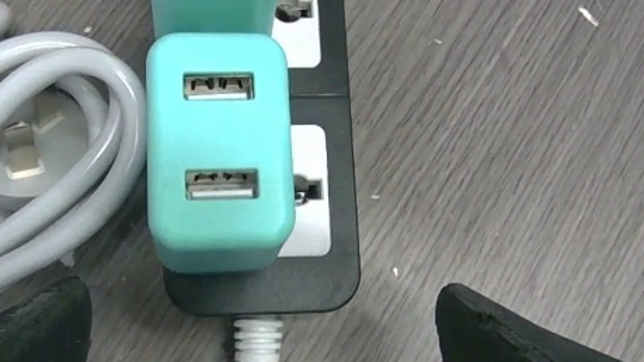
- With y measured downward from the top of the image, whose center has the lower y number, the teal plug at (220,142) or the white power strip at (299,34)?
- the white power strip
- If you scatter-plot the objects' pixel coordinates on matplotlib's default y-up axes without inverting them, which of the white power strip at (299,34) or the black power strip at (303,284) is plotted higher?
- the black power strip
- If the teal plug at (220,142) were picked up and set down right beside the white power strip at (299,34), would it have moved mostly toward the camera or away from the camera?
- away from the camera
